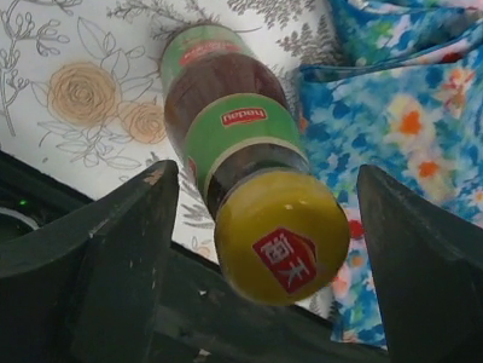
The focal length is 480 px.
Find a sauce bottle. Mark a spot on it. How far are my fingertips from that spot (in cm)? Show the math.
Where the fingertips would meet: at (266, 174), depth ~ 14.9 cm
Sauce bottle: at (281, 224), depth ~ 10.9 cm
Ahead = object depth - fingertip depth = 10.9 - 14.9 = -4.0 cm
Right of the fingertips ~ 0.4 cm
Down from the fingertips ~ 0.7 cm
Distance = sqrt(ahead**2 + right**2 + down**2) = sqrt((-4.0)**2 + 0.4**2 + 0.7**2) = 4.1 cm
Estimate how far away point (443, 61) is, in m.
0.278
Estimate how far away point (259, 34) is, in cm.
28.7
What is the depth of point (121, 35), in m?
0.269
